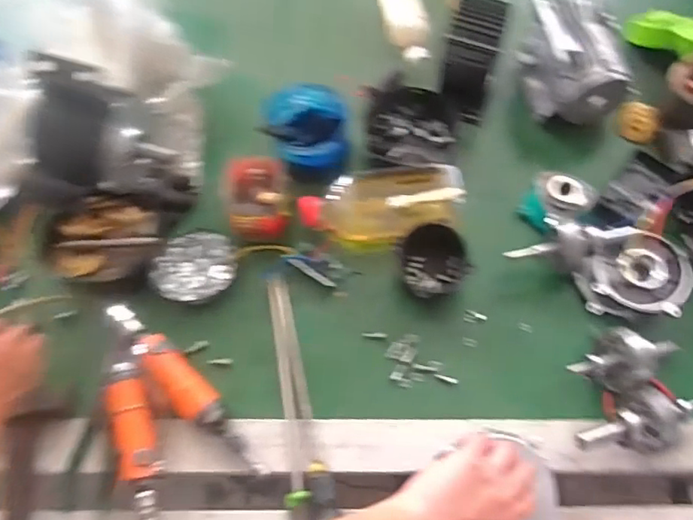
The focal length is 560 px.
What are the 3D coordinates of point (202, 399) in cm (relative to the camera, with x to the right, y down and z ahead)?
(-16.6, 16.6, 70.3)

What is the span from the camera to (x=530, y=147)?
0.918 m

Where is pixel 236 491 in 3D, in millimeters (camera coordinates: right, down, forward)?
(-247, 543, 1374)

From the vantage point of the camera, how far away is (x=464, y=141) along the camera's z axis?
957 millimetres

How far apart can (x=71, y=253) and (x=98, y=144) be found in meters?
0.155

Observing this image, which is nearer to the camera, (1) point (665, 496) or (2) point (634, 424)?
(2) point (634, 424)

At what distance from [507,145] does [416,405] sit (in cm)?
48.2

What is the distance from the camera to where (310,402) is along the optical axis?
71.6 centimetres

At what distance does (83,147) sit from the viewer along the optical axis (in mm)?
742

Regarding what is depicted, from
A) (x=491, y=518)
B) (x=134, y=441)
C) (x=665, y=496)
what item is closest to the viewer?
(x=491, y=518)

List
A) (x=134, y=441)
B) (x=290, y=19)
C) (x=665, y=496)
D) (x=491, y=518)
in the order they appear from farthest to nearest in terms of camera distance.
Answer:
(x=665, y=496) → (x=290, y=19) → (x=134, y=441) → (x=491, y=518)

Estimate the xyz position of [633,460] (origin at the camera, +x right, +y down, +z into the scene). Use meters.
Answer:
(0.360, 0.252, 0.654)

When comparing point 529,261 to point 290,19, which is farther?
point 290,19

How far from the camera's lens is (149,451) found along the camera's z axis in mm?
696

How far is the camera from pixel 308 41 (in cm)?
102.4

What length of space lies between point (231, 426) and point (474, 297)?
0.347 meters

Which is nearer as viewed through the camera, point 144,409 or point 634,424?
point 634,424

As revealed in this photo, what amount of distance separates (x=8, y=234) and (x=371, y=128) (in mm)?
496

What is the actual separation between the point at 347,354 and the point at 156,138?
388mm

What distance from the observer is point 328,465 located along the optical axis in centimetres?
68.3

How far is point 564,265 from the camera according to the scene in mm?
730

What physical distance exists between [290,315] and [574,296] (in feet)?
1.317

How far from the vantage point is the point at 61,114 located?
721 mm
